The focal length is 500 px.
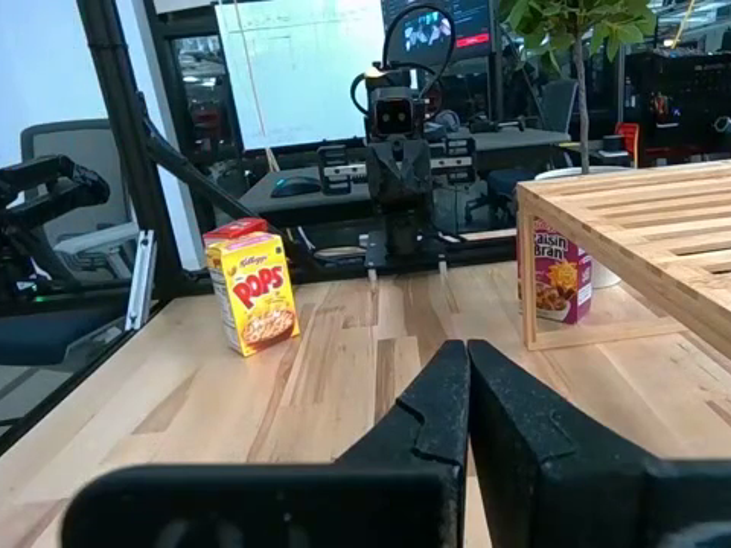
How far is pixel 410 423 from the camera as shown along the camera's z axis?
0.07 meters

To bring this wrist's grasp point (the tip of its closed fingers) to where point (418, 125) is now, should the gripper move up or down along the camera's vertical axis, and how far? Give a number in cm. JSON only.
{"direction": "up", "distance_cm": 19.2}

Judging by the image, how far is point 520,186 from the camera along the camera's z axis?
1.409ft

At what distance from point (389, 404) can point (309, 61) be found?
3.27m

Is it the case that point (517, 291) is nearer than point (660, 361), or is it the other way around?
point (660, 361)

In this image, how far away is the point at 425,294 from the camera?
0.67 meters

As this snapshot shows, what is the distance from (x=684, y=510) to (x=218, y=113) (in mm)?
3797

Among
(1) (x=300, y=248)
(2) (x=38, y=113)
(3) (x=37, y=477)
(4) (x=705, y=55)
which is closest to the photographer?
(3) (x=37, y=477)

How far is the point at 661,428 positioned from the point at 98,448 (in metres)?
0.46

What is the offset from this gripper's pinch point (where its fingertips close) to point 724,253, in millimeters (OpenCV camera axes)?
(143, -29, 104)

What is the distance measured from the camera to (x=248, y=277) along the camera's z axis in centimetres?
55.0

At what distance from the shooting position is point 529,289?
47.1 centimetres

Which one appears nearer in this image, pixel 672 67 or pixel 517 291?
pixel 517 291

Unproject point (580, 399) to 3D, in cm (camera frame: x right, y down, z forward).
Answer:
(18.0, 10.5, 39.5)

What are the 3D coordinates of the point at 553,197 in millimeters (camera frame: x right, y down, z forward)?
(144, -59, 365)

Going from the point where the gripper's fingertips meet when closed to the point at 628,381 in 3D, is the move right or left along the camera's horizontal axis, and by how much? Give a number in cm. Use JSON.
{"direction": "right", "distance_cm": 20.6}

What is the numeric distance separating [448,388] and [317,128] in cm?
350.8

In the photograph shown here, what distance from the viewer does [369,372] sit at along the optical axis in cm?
49.4

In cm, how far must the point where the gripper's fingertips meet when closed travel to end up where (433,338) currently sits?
44.1

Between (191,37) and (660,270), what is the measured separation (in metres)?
3.76

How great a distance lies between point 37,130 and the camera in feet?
6.24

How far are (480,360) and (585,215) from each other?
252 mm

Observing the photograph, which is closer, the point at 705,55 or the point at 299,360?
the point at 299,360

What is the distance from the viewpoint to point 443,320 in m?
0.58

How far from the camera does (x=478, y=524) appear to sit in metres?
0.29

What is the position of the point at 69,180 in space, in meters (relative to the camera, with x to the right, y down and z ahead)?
(-0.467, -0.149, 0.842)

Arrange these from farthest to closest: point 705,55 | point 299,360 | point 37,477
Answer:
point 705,55, point 299,360, point 37,477
